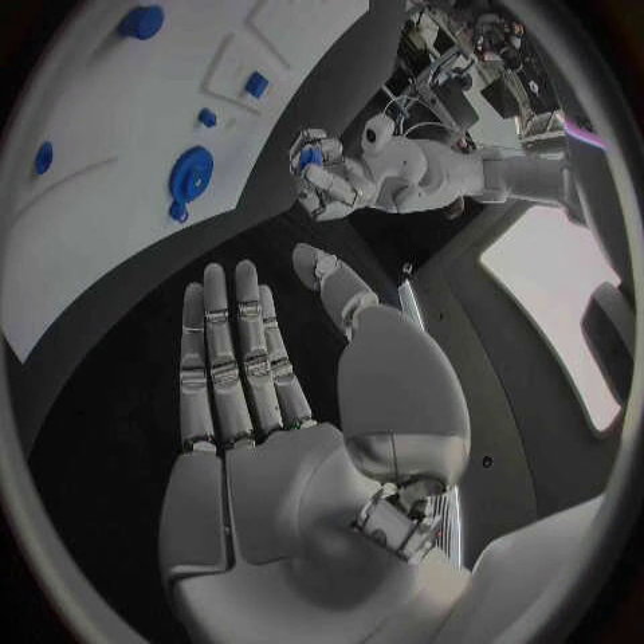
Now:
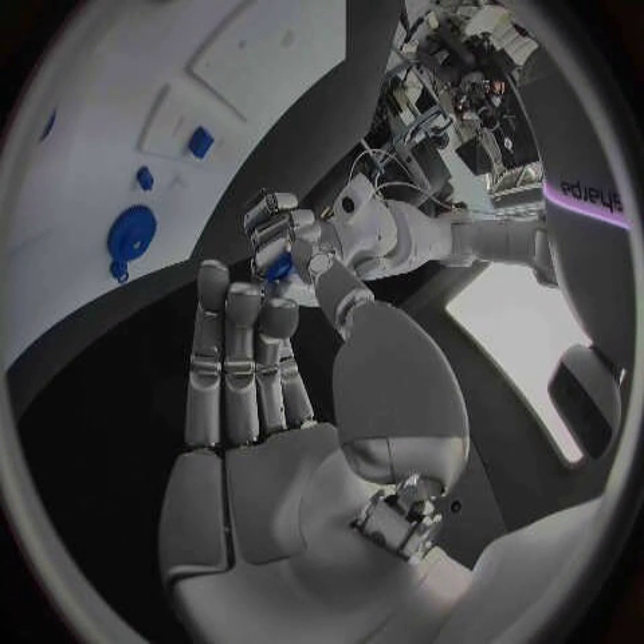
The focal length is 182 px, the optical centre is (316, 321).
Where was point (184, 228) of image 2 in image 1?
[234, 173]
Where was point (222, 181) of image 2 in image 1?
[267, 126]
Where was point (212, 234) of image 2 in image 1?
[256, 181]
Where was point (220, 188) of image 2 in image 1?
[266, 133]
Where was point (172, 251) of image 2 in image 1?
[223, 197]
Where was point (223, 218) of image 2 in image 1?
[266, 165]
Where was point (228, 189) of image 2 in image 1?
[272, 135]
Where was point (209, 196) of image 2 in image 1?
[257, 141]
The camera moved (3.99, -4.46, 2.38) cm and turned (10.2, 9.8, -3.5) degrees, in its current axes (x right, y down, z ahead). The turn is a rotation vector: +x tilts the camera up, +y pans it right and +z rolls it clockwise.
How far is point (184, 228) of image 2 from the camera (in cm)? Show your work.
Same point in image 1: (234, 173)
Lens distortion: too large to triangulate
Depth ~ 22.6 cm
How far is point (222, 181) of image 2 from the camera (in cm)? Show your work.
Same point in image 1: (267, 126)
Lens distortion: too large to triangulate
Depth ~ 22.7 cm
